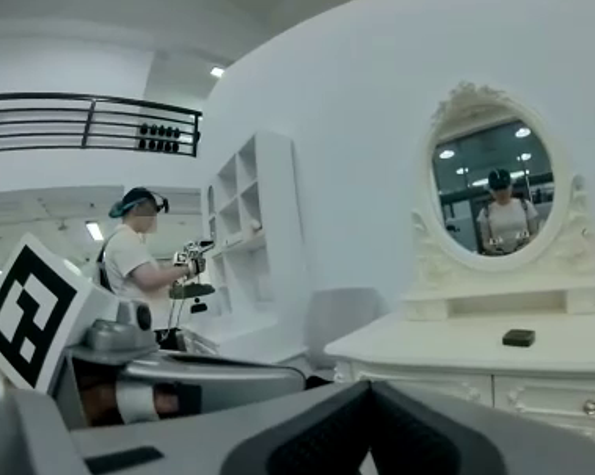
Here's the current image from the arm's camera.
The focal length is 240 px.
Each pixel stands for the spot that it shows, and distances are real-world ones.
Now find how far point column 234, row 298 is from point column 281, row 331. No need to be exact. 0.6 m
Estimate how far from the lens point column 245, row 323 is. No need to be exact. 1.4 m
Tell me which of point column 234, row 298 and point column 335, row 234 sits nearer to the lens. point column 335, row 234
Tell me the distance from the viewpoint to point column 193, row 113. No need to be exact. 3.9 m
how far away is point column 281, row 331 from the camera in this shot
No need to be exact. 1.3 m
What's the depth of point column 459, row 168 in this frame? No need to be exact. 0.7 m
how far away is point column 178, row 168 from the camera in this shot
No need to be exact. 3.8 m
Could you work out the distance between point column 335, row 234 and point column 178, row 168? No need to be exact. 3.4 m
